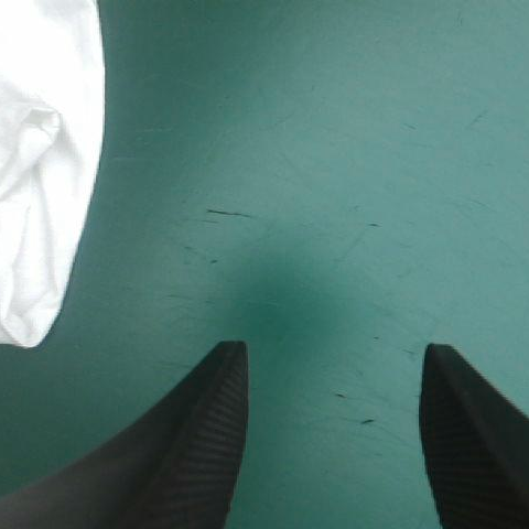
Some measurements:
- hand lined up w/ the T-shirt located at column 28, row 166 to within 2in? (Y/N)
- N
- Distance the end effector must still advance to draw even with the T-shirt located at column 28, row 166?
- 136mm
